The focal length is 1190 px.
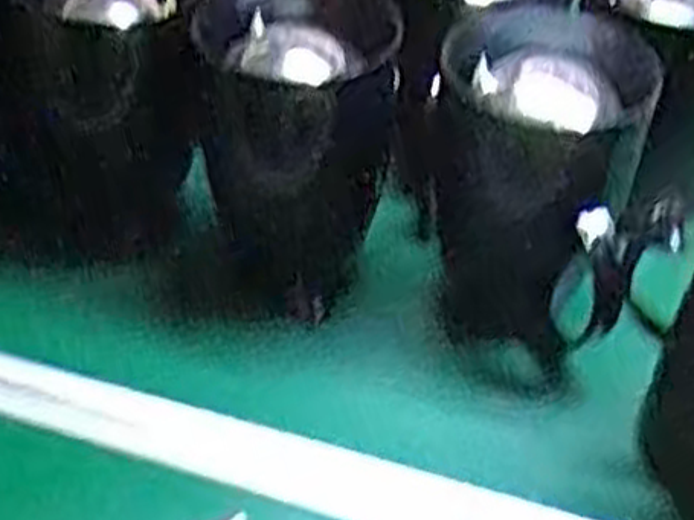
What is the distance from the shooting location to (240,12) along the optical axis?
79.9 cm

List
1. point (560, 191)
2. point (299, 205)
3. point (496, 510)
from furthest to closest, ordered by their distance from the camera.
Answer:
1. point (299, 205)
2. point (560, 191)
3. point (496, 510)

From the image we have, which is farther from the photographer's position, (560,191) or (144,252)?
(144,252)

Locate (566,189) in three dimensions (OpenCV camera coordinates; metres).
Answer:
(0.138, -0.044, 0.756)

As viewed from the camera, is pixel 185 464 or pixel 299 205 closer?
pixel 185 464

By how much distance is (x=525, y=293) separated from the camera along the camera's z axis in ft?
2.697

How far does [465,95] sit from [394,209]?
11.0cm

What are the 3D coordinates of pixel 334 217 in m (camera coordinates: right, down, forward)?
(-0.009, -0.031, 0.876)

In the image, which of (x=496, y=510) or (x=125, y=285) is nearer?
(x=496, y=510)

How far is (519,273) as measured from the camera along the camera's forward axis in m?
0.816

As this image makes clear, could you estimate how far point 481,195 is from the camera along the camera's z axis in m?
0.813

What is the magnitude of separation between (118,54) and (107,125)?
0.098 metres

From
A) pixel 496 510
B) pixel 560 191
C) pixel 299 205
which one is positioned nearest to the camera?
pixel 496 510

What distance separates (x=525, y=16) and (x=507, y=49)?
28 mm

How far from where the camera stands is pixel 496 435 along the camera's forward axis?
835 mm

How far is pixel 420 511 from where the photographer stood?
2.225 ft

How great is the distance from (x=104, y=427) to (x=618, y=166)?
348 millimetres

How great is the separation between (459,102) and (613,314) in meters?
0.165

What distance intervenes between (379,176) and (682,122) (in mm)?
218

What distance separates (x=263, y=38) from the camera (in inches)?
30.75

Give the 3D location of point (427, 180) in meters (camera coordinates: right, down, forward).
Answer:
(0.055, -0.054, 0.815)

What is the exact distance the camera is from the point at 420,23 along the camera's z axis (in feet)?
2.807

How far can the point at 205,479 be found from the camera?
0.693 metres
